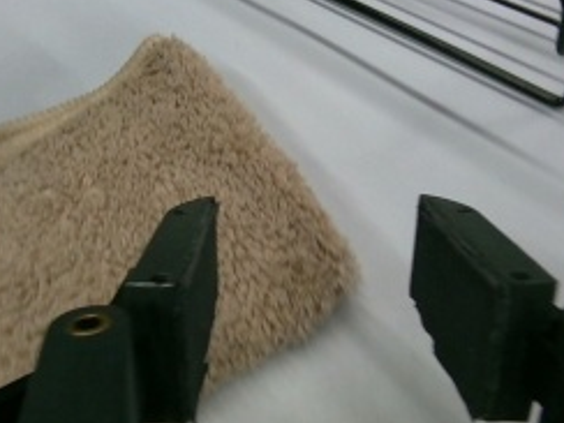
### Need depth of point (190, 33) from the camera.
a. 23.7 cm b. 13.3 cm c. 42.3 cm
a

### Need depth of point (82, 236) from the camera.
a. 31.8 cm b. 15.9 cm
b

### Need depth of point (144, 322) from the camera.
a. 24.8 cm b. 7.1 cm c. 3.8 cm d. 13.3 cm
b

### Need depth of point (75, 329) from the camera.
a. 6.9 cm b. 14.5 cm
a

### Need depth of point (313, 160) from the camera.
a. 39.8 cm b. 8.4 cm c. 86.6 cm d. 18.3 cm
d

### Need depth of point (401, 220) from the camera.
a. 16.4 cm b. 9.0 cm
a

